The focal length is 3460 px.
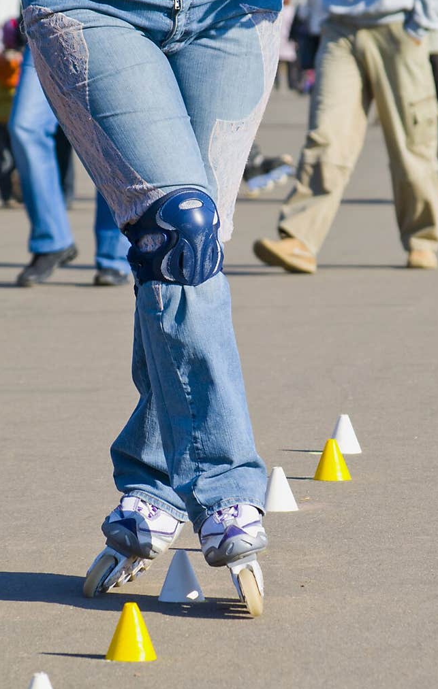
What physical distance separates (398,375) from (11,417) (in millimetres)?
1808

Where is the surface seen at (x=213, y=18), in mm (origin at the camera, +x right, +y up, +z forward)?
(-12, 693, 7356)

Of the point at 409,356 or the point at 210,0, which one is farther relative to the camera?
the point at 409,356

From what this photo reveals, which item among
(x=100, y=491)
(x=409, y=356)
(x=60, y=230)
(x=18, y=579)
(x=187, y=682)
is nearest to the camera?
(x=187, y=682)

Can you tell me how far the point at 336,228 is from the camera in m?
23.4

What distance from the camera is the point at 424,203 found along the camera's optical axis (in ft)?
59.0

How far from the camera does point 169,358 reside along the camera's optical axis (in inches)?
277

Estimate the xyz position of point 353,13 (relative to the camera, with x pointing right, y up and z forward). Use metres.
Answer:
(0.68, 1.69, 17.67)

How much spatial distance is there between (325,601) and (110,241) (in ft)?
32.9

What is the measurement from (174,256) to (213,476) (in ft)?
1.59

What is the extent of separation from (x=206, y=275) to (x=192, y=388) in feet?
0.76

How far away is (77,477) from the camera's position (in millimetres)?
9737

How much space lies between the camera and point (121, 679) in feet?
20.9

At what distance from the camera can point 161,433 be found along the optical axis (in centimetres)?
726

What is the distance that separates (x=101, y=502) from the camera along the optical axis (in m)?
9.17

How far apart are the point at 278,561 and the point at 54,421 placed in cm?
336

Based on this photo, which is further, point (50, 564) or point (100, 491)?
point (100, 491)

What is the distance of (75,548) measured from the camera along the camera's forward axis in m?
8.28

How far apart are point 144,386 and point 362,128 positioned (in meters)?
10.7

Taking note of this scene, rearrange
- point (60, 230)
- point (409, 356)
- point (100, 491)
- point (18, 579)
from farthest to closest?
1. point (60, 230)
2. point (409, 356)
3. point (100, 491)
4. point (18, 579)

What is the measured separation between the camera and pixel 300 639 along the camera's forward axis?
682 cm

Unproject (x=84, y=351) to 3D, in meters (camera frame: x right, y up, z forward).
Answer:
(-0.54, -0.03, 13.96)
